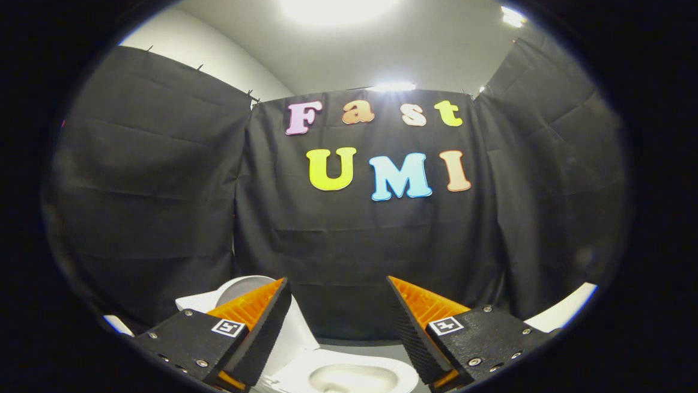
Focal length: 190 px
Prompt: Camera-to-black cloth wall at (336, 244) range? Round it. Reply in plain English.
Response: Close to 112 cm.

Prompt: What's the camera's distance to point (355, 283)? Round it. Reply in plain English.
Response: That's 107 cm.

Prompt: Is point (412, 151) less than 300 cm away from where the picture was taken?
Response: Yep

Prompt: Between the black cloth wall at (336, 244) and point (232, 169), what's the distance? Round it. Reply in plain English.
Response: Looks like 94 cm.

